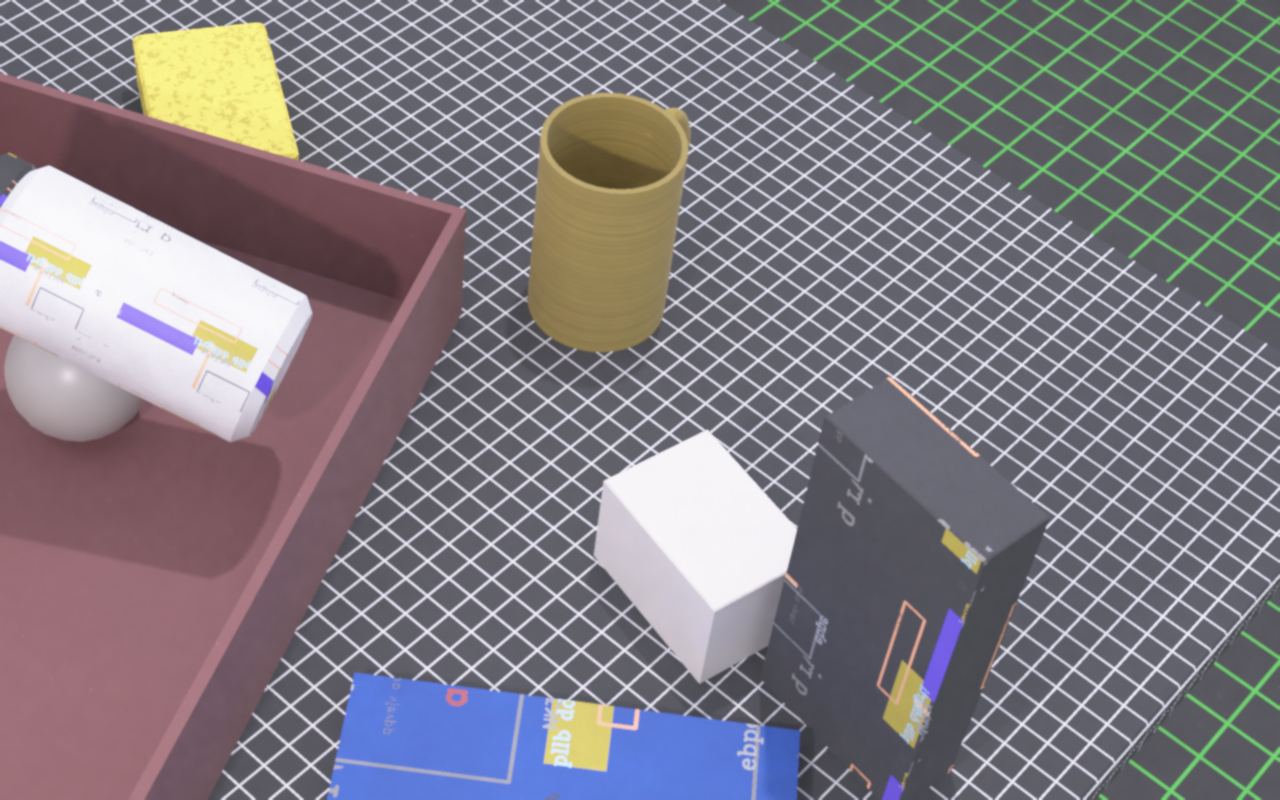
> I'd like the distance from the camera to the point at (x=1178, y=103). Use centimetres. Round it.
I'd say 251 cm.
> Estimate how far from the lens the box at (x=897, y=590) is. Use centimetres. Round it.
Estimated at 85 cm.
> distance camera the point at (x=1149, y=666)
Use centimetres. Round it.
I'd say 100 cm.
